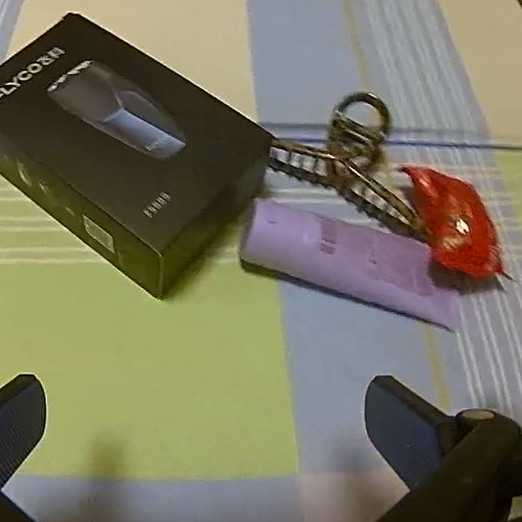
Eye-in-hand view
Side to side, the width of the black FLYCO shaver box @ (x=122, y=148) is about 3.4 in.
